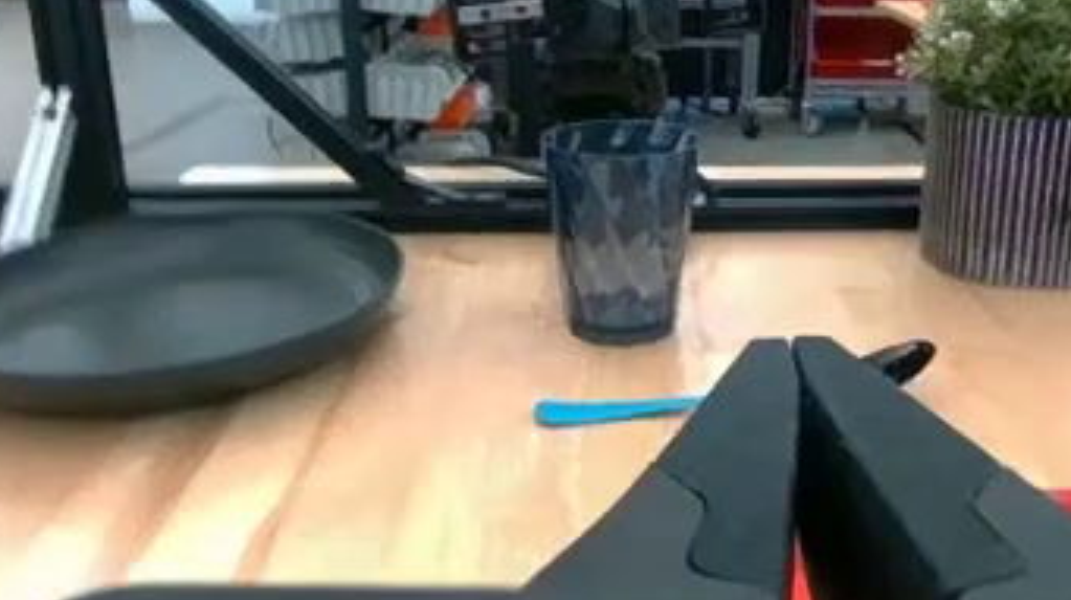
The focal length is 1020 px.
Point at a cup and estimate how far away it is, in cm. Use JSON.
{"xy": [614, 161], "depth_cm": 53.7}
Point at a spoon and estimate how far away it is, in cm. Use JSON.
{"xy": [636, 406], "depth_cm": 50.4}
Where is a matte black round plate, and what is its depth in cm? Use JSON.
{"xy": [155, 312], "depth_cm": 59.0}
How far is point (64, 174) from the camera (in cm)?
69.8
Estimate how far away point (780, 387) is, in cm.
9.0
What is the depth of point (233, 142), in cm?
323.8
